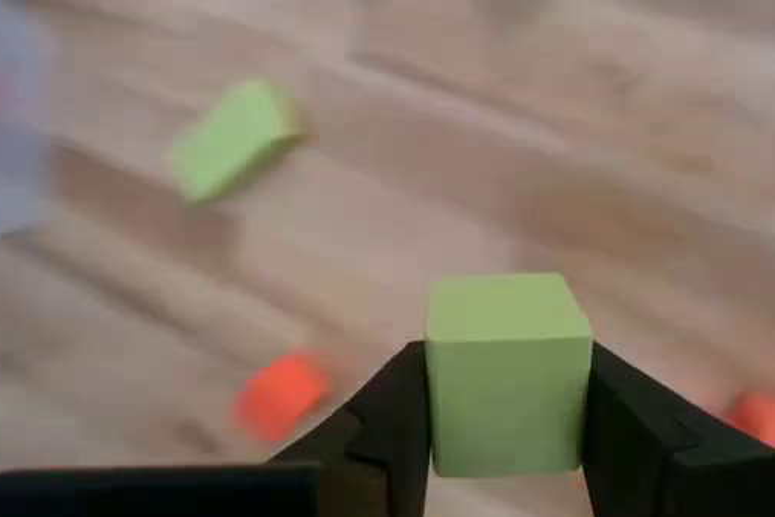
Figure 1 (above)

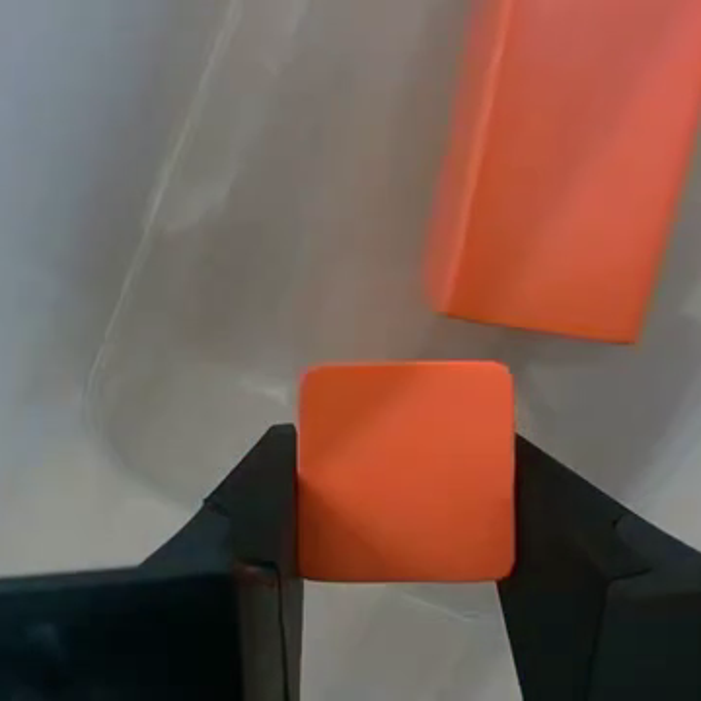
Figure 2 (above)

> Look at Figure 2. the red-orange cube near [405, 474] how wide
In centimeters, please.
Approximately 3.0 cm.
